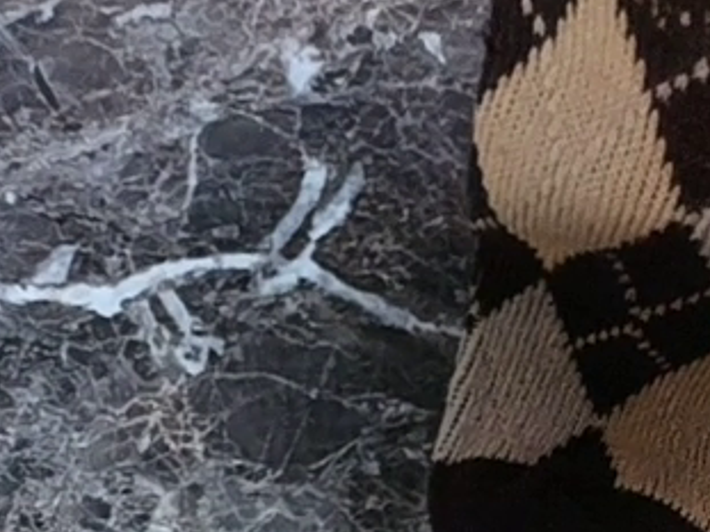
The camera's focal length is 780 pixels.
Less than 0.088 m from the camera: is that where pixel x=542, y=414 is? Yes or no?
no
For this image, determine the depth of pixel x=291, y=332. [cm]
16.6 cm.
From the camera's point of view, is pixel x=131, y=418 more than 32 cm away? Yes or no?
no
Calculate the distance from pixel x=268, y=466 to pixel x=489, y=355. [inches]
Straight line: 2.1 in.
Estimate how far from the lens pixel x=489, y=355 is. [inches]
About 5.7 in from the camera.
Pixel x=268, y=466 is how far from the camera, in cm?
I'd say 16.0 cm.
